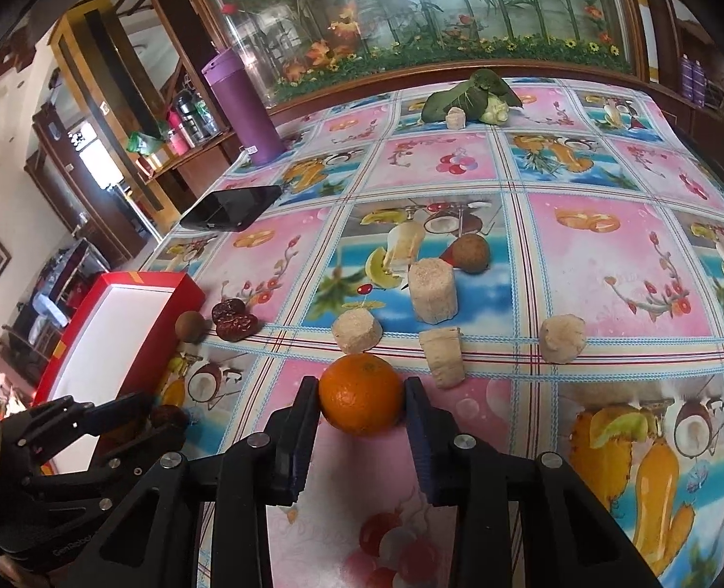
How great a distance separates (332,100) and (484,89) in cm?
103.5

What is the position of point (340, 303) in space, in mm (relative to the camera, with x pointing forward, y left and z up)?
(181, 13, -6)

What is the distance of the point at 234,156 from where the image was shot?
51.12 inches

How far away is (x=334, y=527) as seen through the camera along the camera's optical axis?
0.316ft

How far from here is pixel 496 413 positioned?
11.1 centimetres

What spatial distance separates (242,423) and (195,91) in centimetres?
190.6

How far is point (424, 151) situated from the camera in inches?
11.44

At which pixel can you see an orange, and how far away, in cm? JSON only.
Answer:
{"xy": [362, 394], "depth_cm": 10.4}

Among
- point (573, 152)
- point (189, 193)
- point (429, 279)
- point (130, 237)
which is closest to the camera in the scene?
point (429, 279)

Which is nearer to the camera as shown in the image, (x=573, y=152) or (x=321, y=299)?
(x=321, y=299)

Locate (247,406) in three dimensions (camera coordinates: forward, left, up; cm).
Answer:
(15.1, 6.5, -6.4)

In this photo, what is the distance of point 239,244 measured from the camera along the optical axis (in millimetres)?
278

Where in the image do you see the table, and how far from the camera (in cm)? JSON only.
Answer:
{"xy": [602, 256], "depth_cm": 14.0}

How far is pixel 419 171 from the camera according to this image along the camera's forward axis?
0.262m

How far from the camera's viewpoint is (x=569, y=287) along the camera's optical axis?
0.136 meters

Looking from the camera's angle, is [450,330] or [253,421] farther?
[253,421]

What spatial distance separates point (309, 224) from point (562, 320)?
21.0 cm

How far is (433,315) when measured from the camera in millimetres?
146

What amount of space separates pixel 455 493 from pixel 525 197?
0.208 metres

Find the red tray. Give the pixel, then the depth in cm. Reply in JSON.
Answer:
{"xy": [119, 323], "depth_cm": 25.7}
